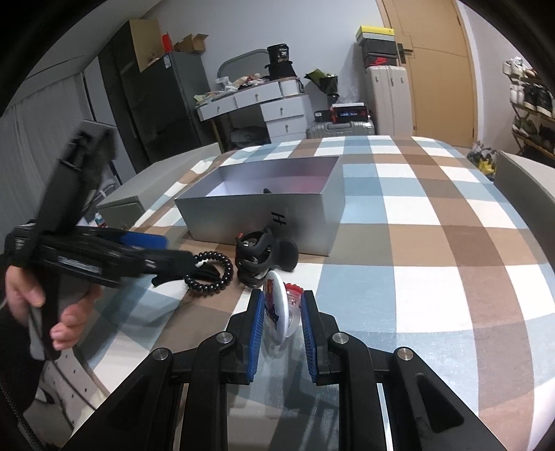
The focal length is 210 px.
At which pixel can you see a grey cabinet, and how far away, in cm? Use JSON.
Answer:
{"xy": [128, 204], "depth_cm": 44.9}

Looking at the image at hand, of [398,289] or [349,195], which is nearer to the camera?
[398,289]

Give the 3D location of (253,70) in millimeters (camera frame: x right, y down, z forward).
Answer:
(-285, -1629, 1547)

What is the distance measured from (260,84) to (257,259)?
1.728m

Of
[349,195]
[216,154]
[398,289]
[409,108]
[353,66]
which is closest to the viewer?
[398,289]

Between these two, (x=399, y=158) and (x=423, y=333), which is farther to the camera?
(x=399, y=158)

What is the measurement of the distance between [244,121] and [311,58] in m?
0.957

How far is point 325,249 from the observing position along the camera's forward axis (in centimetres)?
19.0

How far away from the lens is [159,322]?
171 millimetres

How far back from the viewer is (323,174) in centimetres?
24.2

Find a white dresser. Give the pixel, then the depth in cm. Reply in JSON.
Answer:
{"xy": [274, 104], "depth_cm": 142.9}

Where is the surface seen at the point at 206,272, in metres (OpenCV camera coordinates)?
(-0.074, 0.030, 0.198)

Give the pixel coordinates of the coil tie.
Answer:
(211, 273)

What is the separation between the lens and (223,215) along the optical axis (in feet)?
0.700

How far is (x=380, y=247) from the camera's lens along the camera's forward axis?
0.615 ft

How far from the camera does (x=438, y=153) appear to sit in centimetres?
34.4

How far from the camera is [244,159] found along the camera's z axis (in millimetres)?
541

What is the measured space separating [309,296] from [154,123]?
250.3 cm

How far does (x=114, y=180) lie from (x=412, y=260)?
139.06 inches

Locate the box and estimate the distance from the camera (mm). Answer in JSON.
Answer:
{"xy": [257, 215], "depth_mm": 195}

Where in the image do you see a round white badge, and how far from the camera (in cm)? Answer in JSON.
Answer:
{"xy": [278, 298], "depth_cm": 10.4}

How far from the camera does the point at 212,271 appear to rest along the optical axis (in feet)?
0.651
